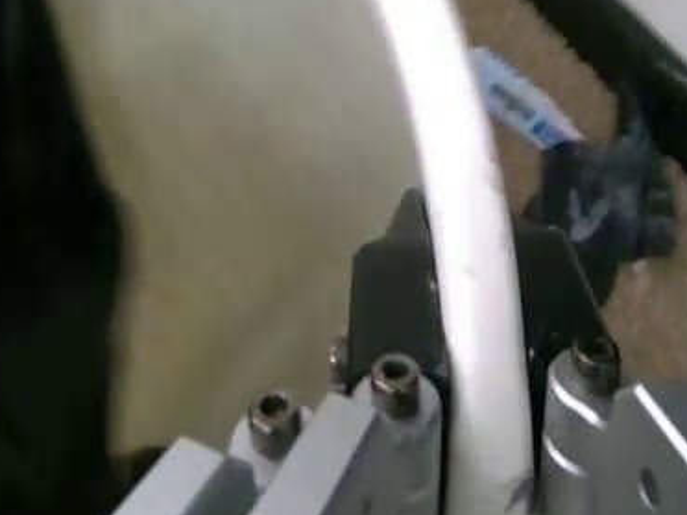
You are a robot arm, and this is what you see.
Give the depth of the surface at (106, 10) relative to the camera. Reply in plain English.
Measured from the camera, the surface at (106, 10) is 0.171m away.

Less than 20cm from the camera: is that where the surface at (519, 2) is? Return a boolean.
False

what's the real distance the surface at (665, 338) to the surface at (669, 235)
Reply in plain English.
A straight line from the surface at (665, 338) to the surface at (669, 235) would be 0.047m long.

